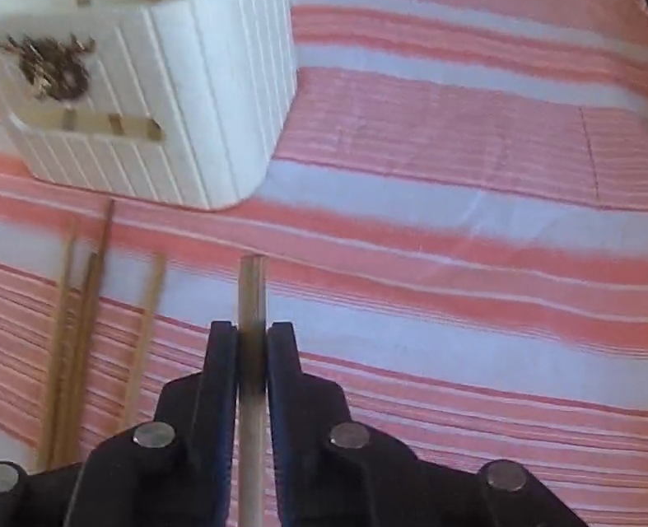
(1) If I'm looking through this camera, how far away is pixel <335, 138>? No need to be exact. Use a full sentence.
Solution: The distance between the camera and pixel <335, 138> comes out to 286 millimetres.
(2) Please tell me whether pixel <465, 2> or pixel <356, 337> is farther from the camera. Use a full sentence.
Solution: Between pixel <465, 2> and pixel <356, 337>, the one lying at greater depth is pixel <465, 2>.
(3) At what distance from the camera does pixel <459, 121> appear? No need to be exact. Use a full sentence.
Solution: The photo places pixel <459, 121> at a depth of 290 millimetres.
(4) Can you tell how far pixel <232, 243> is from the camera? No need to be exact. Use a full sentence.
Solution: The distance between the camera and pixel <232, 243> comes out to 253 millimetres.
